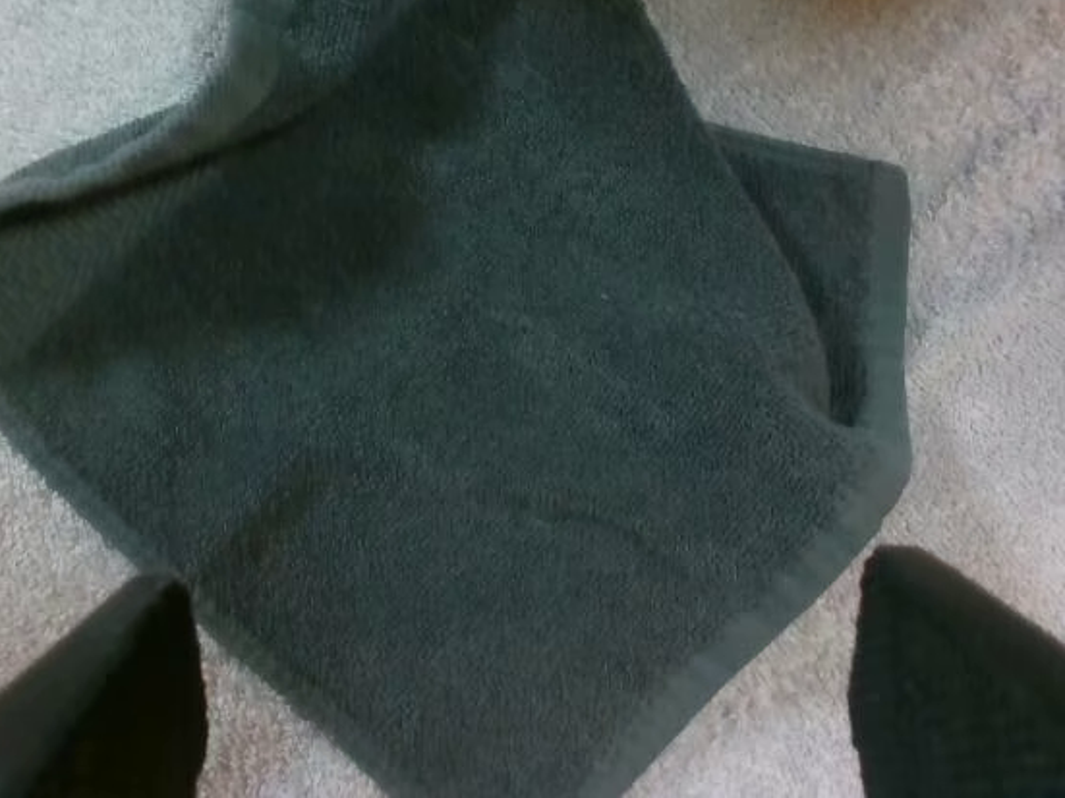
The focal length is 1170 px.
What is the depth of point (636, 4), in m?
0.383
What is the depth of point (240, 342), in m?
0.343
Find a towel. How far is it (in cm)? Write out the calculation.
Position in the image: (482, 364)
Edges: (198, 93), (793, 616)
Apparent size = √((793 - 198)² + (616 - 93)²) = 792 px
Real size ≈ 23.7 cm
Distance from the camera = focal length × real size / apparent size = 1170 × 23.7 / 792 = 35.0 cm
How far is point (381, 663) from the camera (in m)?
0.328
